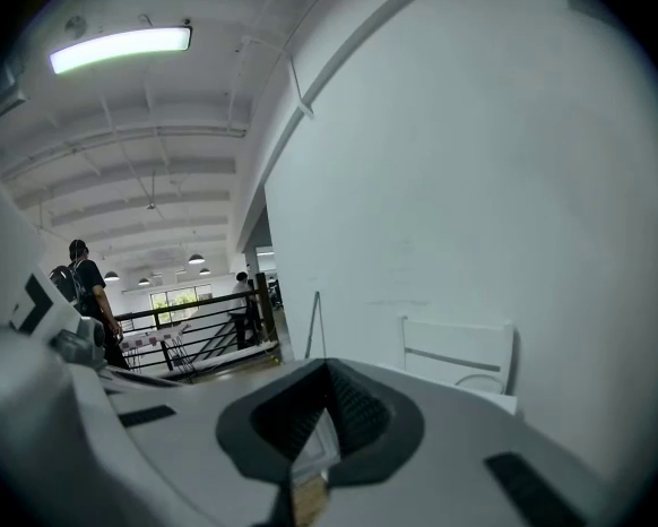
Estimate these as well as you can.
Query: How far does the camera sit from point (x=455, y=370) in millimeters?
Result: 372
Query: How far into the scene is point (x=309, y=143), counting from the camera in millimeters?
Result: 905
Query: Do you think point (x=348, y=257) or point (x=256, y=250) is closer to the camera?
Result: point (x=348, y=257)
Query: Compare the depth of point (x=429, y=299) and point (x=185, y=173). Which is farther?
Result: point (x=185, y=173)
